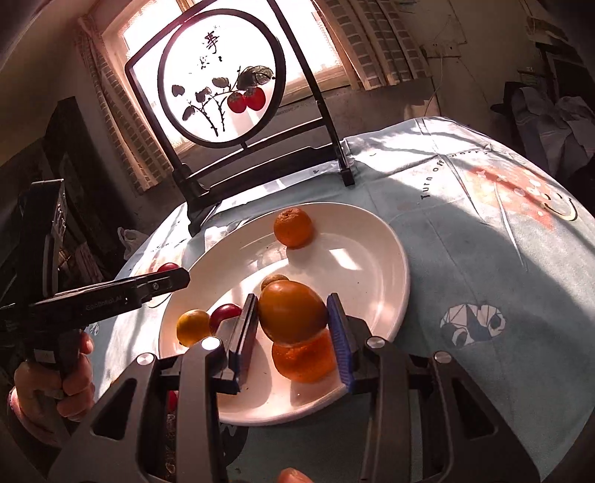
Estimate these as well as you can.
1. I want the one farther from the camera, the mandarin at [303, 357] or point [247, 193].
Point [247, 193] is more distant.
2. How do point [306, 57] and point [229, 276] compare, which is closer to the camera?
It's point [229, 276].
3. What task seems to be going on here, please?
Picking up or placing fruit with grippers.
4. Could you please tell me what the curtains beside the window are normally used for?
They are normally used to block light and give privacy at a window.
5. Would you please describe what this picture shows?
A gripper holds a round orange item above a white plate with several fruits on a cloth-covered table, with a second gripper at the left and a framed round decoration near a bright window.
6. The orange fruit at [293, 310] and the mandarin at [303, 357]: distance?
The distance is about 4.5cm.
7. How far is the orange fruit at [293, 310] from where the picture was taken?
About 10.7cm from the camera.
